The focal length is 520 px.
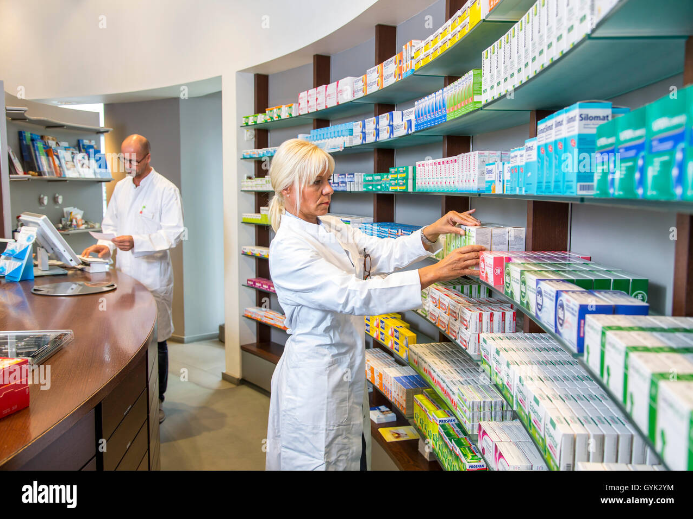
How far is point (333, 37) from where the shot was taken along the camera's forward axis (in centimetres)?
404

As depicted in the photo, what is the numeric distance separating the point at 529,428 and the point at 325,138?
2.96 m

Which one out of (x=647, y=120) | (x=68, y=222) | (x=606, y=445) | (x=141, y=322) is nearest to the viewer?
(x=647, y=120)

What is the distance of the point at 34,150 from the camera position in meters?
5.50

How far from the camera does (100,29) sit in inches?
250

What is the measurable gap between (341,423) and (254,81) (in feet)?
13.3

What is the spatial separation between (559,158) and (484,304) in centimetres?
97

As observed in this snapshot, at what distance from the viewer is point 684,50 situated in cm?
126

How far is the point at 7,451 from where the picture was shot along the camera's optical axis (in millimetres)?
1198

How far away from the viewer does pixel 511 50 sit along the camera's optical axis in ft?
6.08

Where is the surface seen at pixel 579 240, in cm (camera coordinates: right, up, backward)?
(91, 7, -203)

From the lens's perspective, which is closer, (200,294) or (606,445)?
(606,445)

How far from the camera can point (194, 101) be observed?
249 inches

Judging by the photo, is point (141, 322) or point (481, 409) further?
point (141, 322)

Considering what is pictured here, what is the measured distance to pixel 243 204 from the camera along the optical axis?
209 inches

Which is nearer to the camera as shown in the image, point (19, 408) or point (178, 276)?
point (19, 408)

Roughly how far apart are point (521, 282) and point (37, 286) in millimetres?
3019

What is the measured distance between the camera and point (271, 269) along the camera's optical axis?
7.05 ft

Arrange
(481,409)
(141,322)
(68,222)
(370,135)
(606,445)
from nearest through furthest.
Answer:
(606,445) → (481,409) → (141,322) → (370,135) → (68,222)

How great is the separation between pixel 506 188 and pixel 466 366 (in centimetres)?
95

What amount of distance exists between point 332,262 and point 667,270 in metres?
1.23

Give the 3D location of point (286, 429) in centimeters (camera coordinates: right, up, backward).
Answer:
(-25, -71, -219)

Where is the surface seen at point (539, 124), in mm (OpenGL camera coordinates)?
(621, 433, -1679)
